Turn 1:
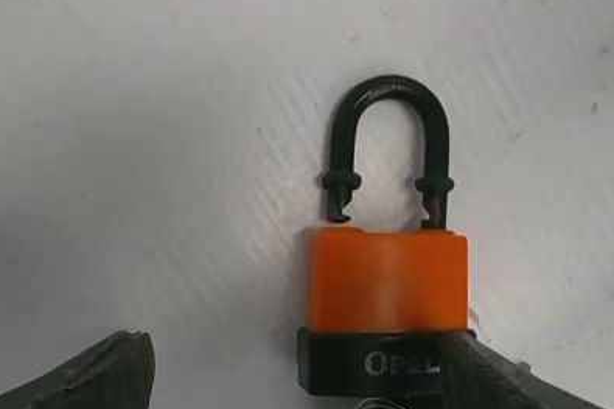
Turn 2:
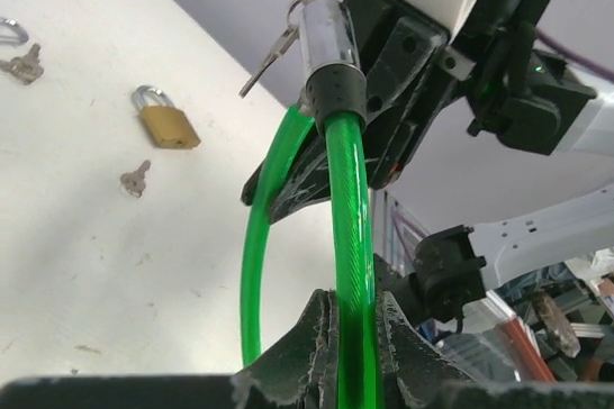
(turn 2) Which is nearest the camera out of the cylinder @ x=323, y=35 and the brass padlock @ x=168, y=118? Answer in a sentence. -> That would be the cylinder.
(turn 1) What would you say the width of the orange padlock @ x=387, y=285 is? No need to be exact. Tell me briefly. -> Around 4 centimetres across.
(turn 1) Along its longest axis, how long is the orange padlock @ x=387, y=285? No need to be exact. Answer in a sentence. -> I'd put the orange padlock @ x=387, y=285 at 8 centimetres.
